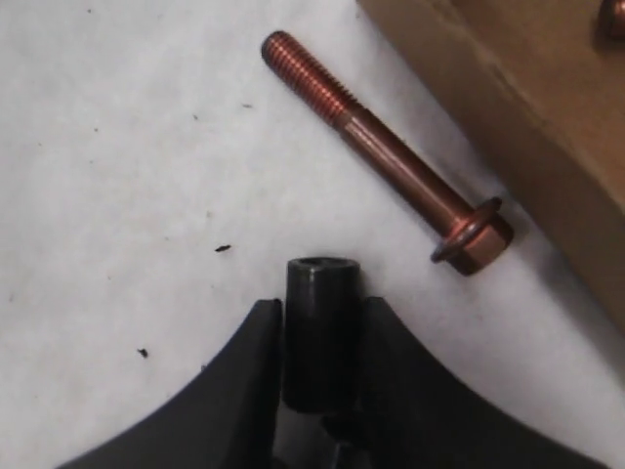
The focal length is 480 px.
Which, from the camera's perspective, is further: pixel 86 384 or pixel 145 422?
pixel 86 384

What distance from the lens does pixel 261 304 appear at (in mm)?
116

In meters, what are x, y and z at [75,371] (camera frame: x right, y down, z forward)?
(-0.065, 0.042, 0.129)

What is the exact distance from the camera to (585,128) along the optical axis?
0.108m

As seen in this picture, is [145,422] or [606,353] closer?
[145,422]

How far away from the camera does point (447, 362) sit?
0.117 meters

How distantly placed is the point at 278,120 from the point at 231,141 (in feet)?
0.043

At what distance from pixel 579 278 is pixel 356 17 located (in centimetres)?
8.2

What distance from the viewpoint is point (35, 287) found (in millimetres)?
129

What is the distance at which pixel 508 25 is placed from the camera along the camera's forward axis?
0.111m

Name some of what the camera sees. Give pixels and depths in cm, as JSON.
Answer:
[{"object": "sleeve", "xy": [321, 298], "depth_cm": 10.6}]

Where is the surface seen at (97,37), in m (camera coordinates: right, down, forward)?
(-0.057, -0.046, 0.125)

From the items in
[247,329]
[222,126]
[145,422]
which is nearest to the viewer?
[145,422]

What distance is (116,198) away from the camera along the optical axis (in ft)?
0.412

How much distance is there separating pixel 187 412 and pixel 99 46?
0.097 metres

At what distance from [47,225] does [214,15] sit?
71mm

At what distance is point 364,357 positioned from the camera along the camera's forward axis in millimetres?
110

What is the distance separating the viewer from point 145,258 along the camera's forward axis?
0.410ft
